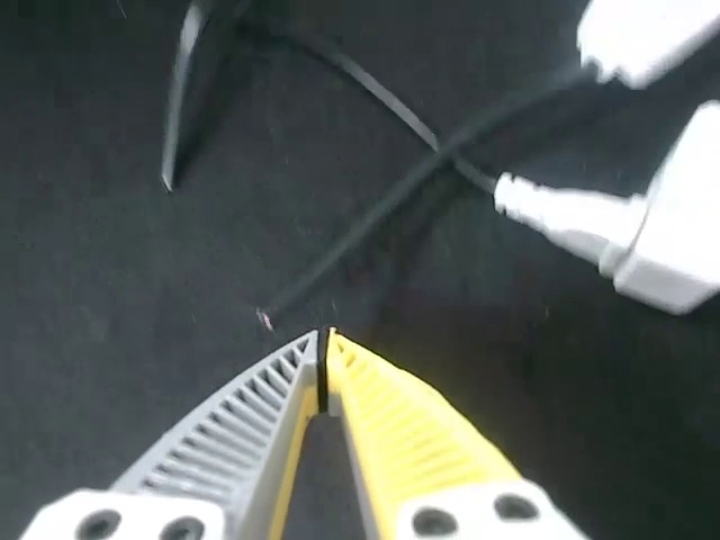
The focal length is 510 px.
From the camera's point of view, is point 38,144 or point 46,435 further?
point 38,144

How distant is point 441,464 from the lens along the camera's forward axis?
8.6 centimetres

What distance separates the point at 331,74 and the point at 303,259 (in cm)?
7.0

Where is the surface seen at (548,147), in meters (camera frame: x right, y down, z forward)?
(0.064, -0.037, 0.165)

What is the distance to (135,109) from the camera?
0.639 feet

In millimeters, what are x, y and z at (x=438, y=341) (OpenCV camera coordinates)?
(27, 23, 152)

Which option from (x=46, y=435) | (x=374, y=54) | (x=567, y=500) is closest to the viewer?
(x=567, y=500)

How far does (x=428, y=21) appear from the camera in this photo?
187mm

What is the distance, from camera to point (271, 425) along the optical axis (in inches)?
3.81

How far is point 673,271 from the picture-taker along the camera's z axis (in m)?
0.12

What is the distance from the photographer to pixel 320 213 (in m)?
0.17

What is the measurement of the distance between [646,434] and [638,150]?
8.5 centimetres

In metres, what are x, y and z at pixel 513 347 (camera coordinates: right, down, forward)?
(0.048, 0.024, 0.149)

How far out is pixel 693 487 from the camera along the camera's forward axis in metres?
0.13

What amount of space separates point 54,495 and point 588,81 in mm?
215

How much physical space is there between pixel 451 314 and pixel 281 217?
0.211 feet

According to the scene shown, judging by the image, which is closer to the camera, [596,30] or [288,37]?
[596,30]

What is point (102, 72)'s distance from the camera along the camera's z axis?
0.20 m

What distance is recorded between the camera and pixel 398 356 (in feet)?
0.50

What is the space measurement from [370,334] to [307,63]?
0.10m

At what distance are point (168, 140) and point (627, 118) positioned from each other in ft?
0.50

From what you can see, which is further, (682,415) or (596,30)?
(596,30)

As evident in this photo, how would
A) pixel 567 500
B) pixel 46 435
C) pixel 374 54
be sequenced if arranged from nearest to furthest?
pixel 567 500, pixel 46 435, pixel 374 54
